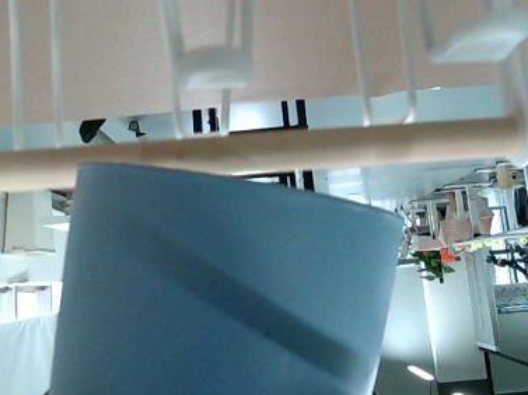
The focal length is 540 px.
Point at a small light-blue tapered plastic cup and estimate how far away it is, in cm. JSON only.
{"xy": [216, 339], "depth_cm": 9.6}
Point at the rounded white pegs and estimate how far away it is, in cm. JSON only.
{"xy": [214, 67], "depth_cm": 36.7}
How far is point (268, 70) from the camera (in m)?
0.56
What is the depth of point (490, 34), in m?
0.13
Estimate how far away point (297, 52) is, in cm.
52.0
